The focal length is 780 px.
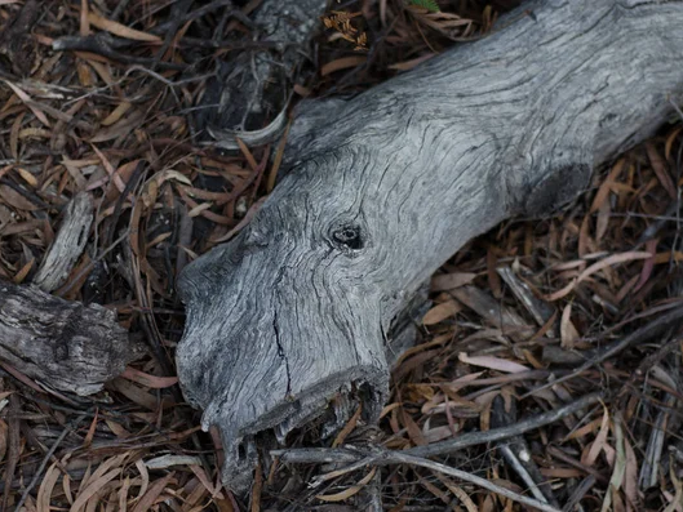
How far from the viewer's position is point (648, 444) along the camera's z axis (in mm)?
2788

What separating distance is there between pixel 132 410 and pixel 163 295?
388 millimetres

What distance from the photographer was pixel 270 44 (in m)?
2.93

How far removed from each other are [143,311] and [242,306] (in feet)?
1.42

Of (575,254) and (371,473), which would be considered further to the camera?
(575,254)

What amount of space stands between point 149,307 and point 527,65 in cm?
155

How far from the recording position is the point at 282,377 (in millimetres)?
2121

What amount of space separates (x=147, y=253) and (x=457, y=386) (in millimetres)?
1184

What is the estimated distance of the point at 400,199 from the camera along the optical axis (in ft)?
8.26

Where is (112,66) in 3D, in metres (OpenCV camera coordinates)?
(-0.87, -0.72, 2.96)

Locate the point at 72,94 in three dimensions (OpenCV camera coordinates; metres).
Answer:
(-0.99, -0.60, 2.89)

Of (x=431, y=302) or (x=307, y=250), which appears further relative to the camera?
(x=431, y=302)

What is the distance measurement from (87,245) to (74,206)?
142mm

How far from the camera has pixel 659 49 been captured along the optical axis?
286 centimetres

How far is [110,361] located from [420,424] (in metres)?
1.07

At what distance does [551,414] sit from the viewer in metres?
2.73

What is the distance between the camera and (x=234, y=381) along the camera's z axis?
2177 millimetres

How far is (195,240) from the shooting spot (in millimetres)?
2755

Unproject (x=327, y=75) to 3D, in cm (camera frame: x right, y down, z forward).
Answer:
(-6, -71, 305)

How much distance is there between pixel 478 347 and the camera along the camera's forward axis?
285cm

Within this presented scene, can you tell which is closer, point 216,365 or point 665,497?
point 216,365
